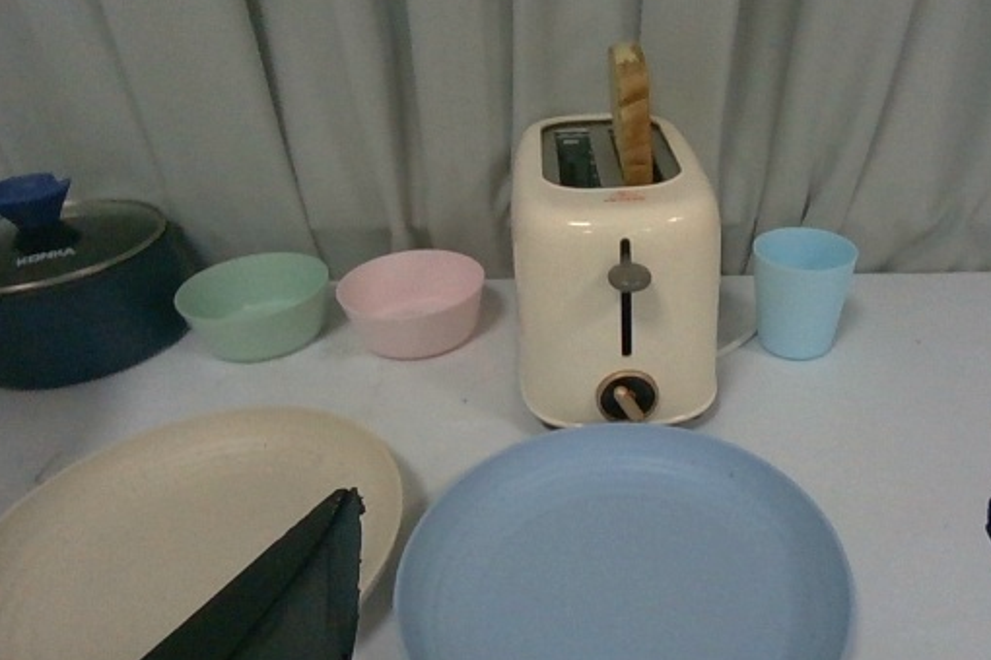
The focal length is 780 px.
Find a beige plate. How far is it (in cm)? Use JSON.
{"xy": [119, 548], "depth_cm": 43.6}
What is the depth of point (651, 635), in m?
0.381
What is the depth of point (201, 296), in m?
0.636
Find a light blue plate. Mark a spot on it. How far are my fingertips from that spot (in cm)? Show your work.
Where the fingertips would meet: pixel (644, 493), depth ≈ 10.0 cm
Light blue plate: pixel (624, 593), depth ≈ 40.4 cm
Forward = object depth − fingertip depth = 40.4 − 10.0 = 30.4 cm
Right of the fingertips ≈ 1.3 cm
Down from the fingertips ≈ 12.0 cm
Distance = √(forward² + right² + down²) = √(30.4² + 1.3² + 12.0²) = 32.7 cm
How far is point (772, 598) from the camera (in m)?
0.398
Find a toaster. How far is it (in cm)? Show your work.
Position in the image: (615, 261)
Edge pixels: (515, 272), (717, 265)
Apparent span = √((717 − 515)² + (272 − 265)²) = 202 px
True span ≈ 12.4 cm
Depth = focal length × true span / apparent span = 780 × 12.4 / 202 = 47.9 cm
